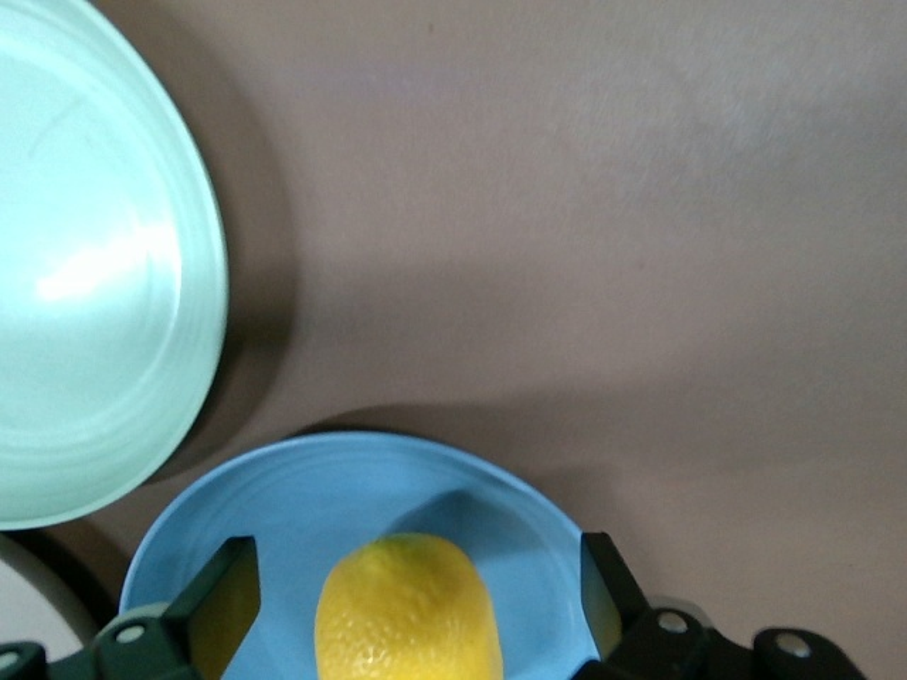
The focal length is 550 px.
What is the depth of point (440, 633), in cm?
16.6
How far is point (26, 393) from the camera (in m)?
0.203
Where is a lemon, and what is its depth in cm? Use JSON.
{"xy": [408, 614], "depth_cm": 16.5}
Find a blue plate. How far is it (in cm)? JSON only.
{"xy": [285, 496], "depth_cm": 20.6}
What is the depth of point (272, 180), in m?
0.187
